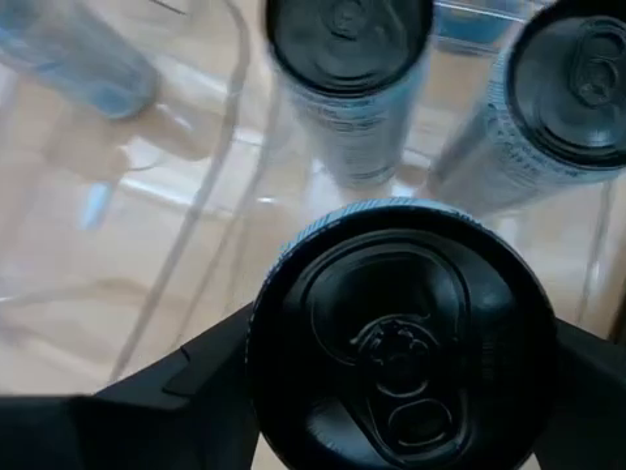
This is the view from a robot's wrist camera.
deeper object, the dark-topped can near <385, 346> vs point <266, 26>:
point <266, 26>
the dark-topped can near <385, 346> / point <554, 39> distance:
110 mm
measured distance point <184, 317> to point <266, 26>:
224 mm
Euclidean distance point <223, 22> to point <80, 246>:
192 mm
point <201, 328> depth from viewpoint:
303 mm
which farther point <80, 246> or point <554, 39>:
point <80, 246>
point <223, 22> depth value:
311 mm
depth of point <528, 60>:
122 mm
